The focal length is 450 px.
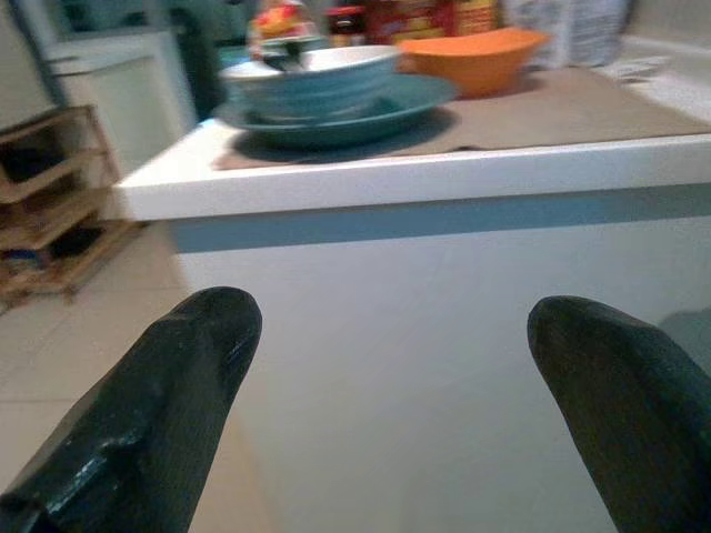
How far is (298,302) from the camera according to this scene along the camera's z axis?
15.36 inches

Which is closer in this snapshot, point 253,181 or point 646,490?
point 646,490

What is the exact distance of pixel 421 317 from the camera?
39.1 cm

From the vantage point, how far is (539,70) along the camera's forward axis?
1.554ft

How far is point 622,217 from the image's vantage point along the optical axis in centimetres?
33.3

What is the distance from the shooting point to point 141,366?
0.066 meters

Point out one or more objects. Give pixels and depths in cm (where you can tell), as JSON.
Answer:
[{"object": "pale bowl", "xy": [311, 81]}, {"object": "teal plate", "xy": [334, 111], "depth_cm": 34.9}, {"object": "white bench", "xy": [444, 178], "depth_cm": 31.3}, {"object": "orange bowl", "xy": [472, 56]}]

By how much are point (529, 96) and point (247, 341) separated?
40.3 centimetres

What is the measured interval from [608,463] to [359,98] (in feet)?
1.060

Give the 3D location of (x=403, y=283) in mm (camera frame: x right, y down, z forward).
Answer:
(36, 15, 375)

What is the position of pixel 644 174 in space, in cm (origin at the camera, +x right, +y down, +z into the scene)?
(19.1, -6.1, 30.3)

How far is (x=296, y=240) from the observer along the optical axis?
1.166 ft

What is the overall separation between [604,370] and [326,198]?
0.266 m

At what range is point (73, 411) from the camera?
6.1 centimetres

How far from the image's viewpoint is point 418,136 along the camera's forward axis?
1.162ft

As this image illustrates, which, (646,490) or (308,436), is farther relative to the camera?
(308,436)

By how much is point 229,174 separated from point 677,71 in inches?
17.86
